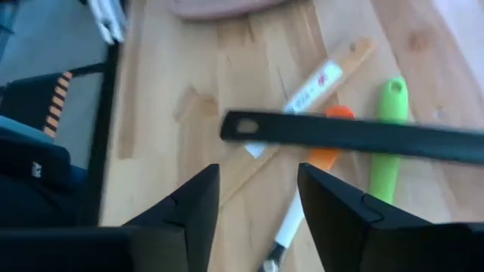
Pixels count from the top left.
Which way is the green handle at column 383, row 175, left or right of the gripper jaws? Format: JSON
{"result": "right"}

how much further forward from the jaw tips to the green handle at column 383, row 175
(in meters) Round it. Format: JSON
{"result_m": 0.04}

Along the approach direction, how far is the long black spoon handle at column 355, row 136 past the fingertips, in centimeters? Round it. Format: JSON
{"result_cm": 4}

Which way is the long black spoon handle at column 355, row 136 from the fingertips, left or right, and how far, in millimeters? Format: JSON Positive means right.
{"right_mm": 56}

